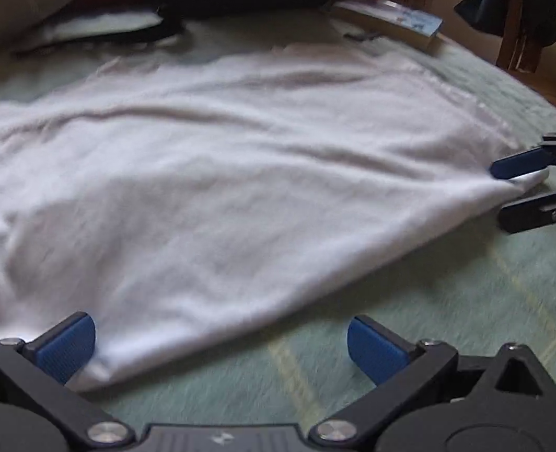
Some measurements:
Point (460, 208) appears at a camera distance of 234 millimeters.
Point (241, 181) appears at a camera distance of 211 millimeters.
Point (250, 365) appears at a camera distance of 139 millimeters.
